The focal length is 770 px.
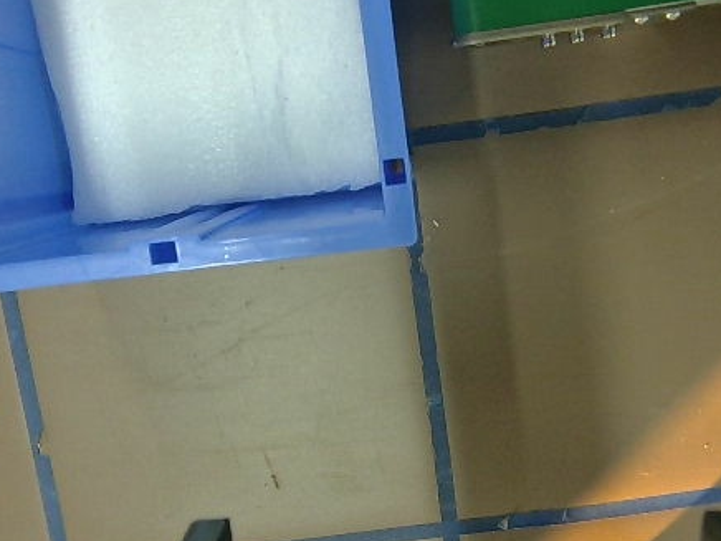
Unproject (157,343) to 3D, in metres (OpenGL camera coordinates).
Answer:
(-0.117, -0.042, -0.451)

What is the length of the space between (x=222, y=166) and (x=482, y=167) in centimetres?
14.2

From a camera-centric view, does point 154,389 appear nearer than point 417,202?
No

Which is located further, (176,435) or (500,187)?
(176,435)

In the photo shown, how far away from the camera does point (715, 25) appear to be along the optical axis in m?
0.41

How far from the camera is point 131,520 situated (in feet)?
1.54

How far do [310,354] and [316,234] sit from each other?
163 millimetres

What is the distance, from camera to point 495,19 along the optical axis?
0.35m

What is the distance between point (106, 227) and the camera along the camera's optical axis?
0.39 m

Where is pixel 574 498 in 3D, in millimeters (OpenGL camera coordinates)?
(129, -137, -456)

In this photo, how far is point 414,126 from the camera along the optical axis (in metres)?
0.42

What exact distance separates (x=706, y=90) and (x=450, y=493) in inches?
10.81

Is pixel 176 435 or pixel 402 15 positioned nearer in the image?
pixel 402 15

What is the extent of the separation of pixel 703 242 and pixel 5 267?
1.163 feet

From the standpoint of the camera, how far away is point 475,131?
0.42 metres

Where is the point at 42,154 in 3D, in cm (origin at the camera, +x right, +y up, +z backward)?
(-15.8, 5.8, -39.0)

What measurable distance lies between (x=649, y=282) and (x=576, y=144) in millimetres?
90

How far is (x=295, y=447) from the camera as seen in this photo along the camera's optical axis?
45.8 cm

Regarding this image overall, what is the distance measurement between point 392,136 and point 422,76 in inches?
5.50

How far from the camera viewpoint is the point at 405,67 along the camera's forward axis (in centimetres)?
41.8

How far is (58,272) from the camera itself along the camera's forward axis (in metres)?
0.30
